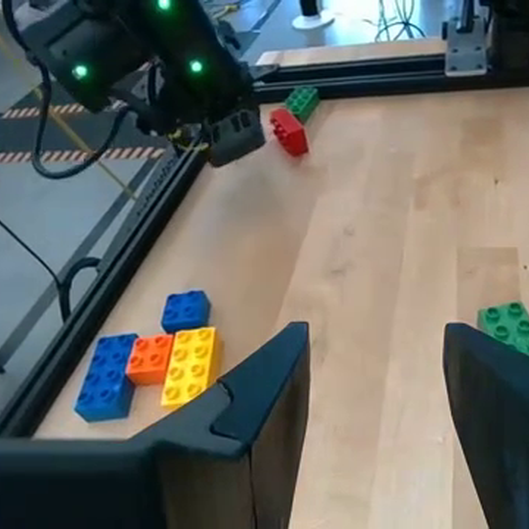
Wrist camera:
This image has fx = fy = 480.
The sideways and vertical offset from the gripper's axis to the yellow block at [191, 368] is 11.3 cm left and 12.7 cm down.
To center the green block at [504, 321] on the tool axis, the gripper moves 10.6 cm right and 8.9 cm down.
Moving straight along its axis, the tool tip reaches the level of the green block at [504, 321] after 19.8 cm.
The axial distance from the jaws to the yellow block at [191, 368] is 19.8 cm.
